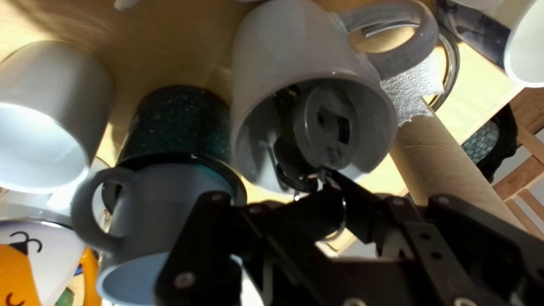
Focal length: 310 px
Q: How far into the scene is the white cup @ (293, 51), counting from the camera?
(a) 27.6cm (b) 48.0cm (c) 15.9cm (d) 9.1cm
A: (c) 15.9cm
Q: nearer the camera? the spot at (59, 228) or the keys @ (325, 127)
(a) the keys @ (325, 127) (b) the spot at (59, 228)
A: (a) the keys @ (325, 127)
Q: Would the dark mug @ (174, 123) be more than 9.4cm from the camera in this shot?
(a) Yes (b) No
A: (a) Yes
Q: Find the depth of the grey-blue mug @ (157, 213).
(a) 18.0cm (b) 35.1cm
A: (a) 18.0cm
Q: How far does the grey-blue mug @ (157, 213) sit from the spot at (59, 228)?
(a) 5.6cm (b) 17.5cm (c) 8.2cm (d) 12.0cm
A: (d) 12.0cm
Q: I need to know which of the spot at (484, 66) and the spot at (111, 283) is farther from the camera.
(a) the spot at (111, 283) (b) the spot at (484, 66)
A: (b) the spot at (484, 66)
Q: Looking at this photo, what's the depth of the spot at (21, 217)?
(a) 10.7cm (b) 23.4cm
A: (b) 23.4cm
